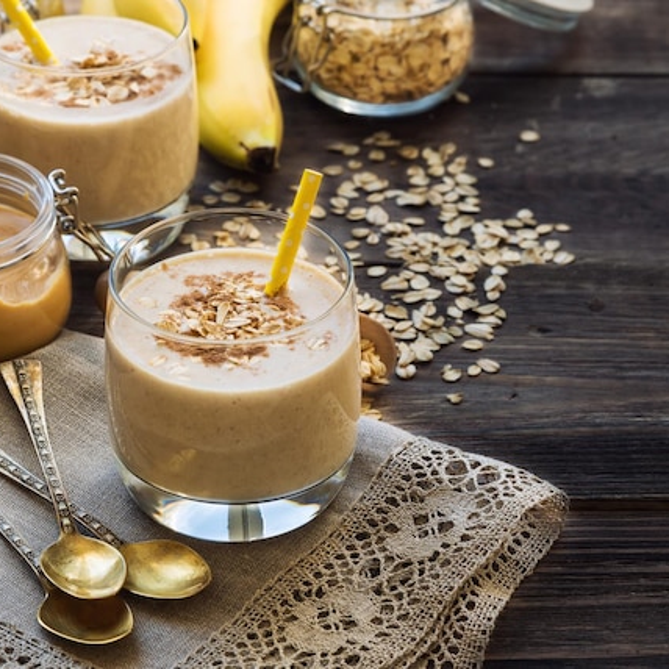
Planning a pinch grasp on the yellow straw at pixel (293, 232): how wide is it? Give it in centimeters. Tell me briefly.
My estimate is 0.6 cm.

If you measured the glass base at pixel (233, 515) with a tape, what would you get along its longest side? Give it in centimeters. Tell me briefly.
6.4 cm.

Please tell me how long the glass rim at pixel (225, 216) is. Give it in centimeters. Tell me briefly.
Around 8.4 cm, longest side.

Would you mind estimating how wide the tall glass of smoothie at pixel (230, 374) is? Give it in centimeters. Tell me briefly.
The tall glass of smoothie at pixel (230, 374): about 8.5 cm.

